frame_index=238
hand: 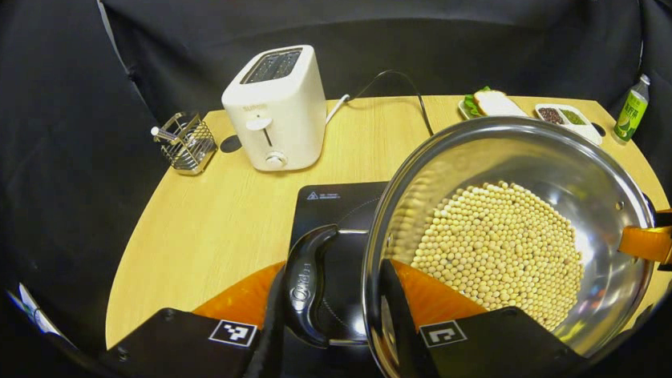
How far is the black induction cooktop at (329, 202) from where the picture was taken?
30.8 centimeters
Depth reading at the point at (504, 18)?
37.3 centimeters
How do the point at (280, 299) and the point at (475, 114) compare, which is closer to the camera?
the point at (280, 299)
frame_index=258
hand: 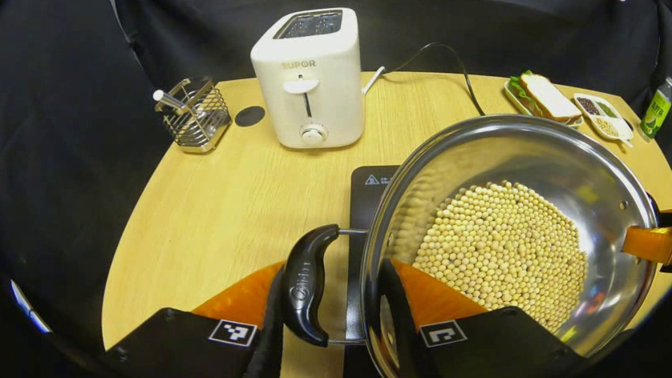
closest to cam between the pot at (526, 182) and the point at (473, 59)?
the pot at (526, 182)
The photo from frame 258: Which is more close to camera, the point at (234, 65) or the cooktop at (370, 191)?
the cooktop at (370, 191)
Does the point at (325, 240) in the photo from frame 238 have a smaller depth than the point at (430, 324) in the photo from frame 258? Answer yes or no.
no
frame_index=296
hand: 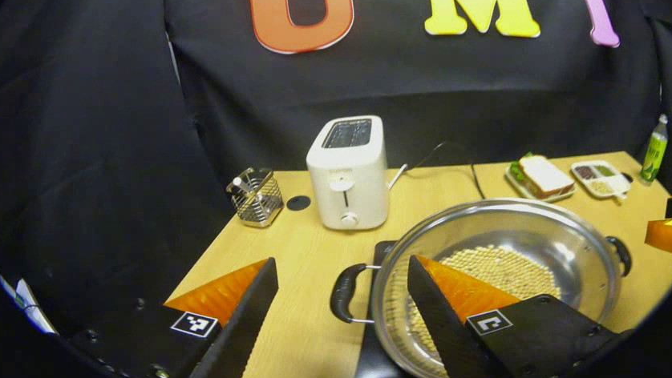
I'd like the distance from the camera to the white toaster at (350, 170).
37.6 centimeters
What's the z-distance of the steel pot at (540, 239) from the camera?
24.8 centimeters
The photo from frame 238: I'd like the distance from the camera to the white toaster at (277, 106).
30.7 centimeters
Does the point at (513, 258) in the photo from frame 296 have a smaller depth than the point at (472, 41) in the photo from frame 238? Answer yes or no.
yes
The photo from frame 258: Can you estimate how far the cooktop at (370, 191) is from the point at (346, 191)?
6.1 centimeters
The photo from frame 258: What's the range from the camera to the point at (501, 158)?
18.4 centimeters
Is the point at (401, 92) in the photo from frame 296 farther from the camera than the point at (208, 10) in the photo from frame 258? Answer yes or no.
yes
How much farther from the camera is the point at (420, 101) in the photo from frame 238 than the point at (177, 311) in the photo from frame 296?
38.3 centimeters
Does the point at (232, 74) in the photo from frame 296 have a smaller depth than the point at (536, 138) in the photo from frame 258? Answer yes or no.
no
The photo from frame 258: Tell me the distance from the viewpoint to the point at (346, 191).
29.6 centimeters
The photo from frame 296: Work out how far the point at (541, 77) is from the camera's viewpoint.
45.3 centimeters
